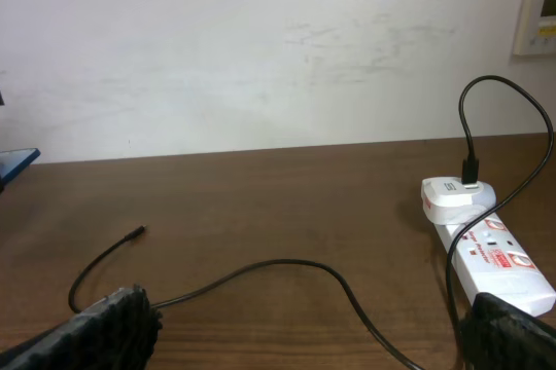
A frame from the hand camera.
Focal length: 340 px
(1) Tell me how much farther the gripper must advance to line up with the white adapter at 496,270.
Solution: 16.4 centimeters.
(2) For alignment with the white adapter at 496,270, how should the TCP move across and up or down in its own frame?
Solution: Right 16.2 centimeters, down 12.0 centimeters.
